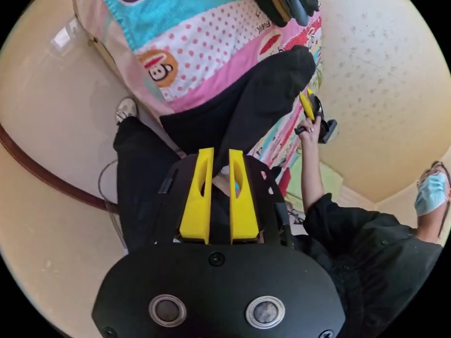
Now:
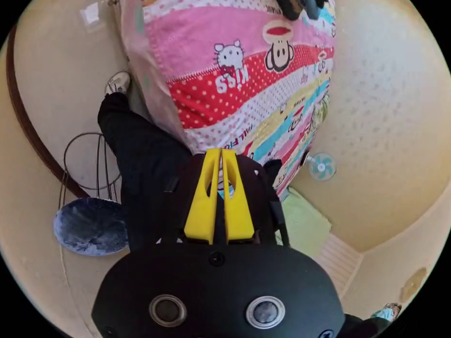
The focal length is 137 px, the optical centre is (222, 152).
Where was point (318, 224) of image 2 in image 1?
[329, 180]
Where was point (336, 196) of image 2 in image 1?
[342, 152]
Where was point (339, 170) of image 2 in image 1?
[342, 129]
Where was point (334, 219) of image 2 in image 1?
[344, 174]
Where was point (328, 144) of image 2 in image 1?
[327, 106]
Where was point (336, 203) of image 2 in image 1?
[344, 159]
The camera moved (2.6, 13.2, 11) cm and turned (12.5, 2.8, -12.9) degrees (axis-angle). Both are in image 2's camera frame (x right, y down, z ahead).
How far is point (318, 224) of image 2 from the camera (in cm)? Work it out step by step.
Match in image 1: (329, 180)
Lens distortion: too large to triangulate
Depth: about 167.9 cm
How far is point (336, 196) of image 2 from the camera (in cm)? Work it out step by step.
Match in image 1: (342, 152)
Lens distortion: too large to triangulate
Depth: about 149.3 cm
